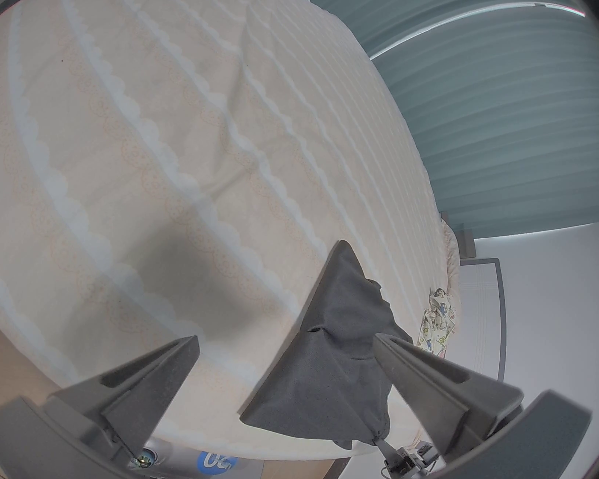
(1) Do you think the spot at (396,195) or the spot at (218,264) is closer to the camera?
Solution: spot at (218,264)
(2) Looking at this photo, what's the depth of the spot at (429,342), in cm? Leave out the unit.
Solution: 53.2
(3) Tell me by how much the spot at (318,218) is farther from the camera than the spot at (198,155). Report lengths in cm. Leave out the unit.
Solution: 9.7
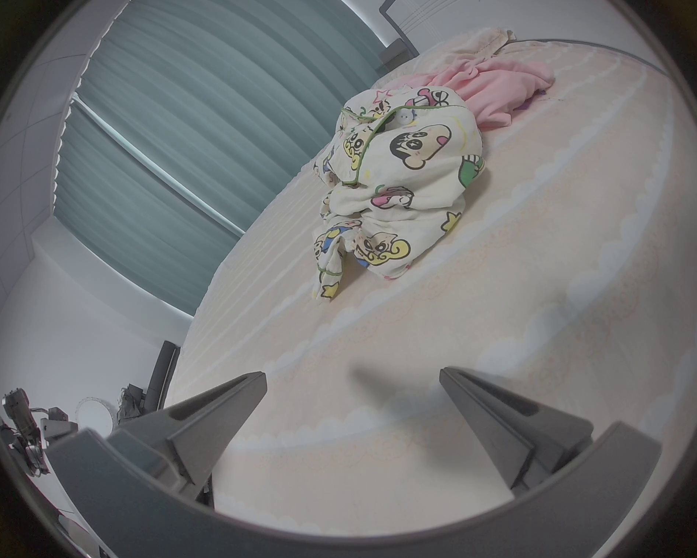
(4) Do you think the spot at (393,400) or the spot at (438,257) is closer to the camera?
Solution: spot at (393,400)
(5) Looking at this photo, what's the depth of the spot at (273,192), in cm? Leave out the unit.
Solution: 136.6
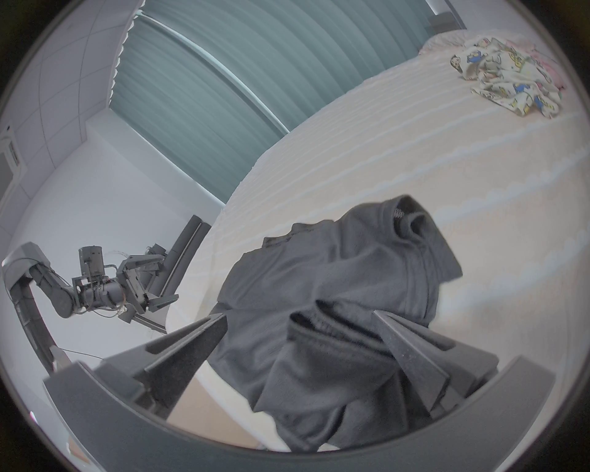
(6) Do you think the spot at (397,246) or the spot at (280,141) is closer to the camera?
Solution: spot at (397,246)
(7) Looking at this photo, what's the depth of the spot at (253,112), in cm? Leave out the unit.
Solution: 130.2
